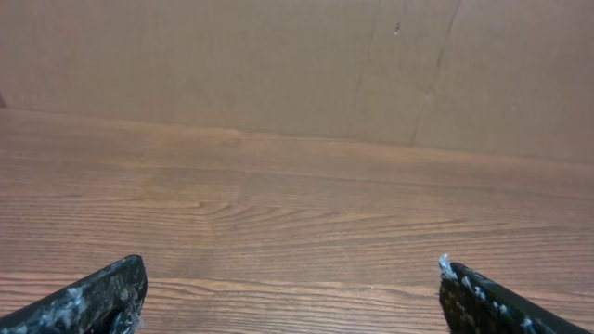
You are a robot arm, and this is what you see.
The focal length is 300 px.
Input: Which is closer to the camera if you compare the spot at [166, 196] and the spot at [484, 282]?
Output: spot at [484, 282]
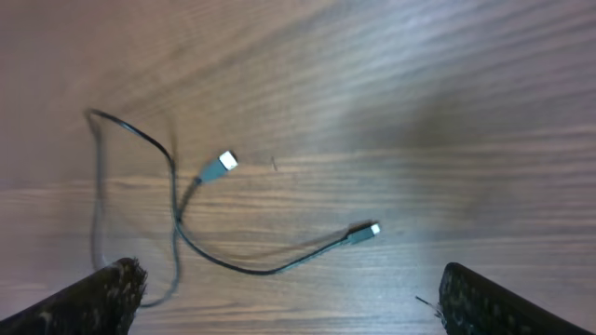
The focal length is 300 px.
Input: Which is closer to the camera if you compare the spot at [95, 167] and the spot at [171, 109]?
Output: spot at [171, 109]
